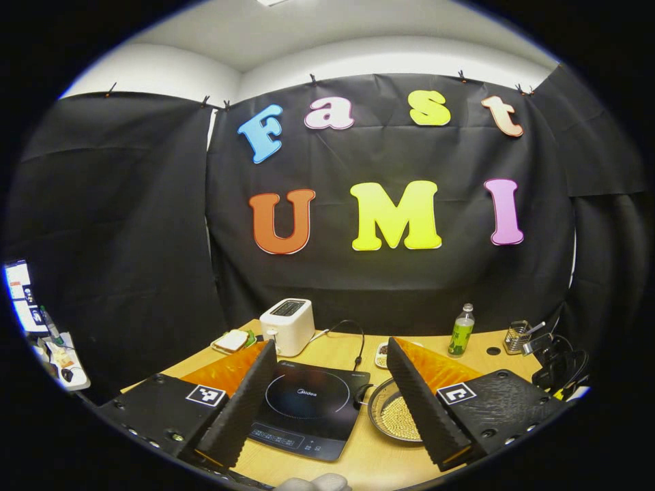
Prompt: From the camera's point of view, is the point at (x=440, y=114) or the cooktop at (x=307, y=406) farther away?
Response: The point at (x=440, y=114) is farther.

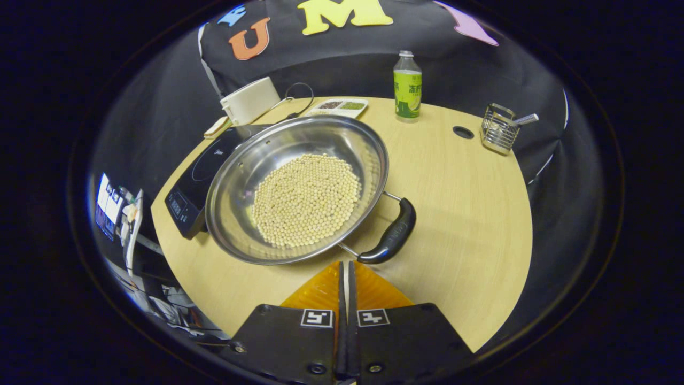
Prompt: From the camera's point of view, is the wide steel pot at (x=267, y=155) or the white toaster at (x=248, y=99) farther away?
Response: The white toaster is farther.

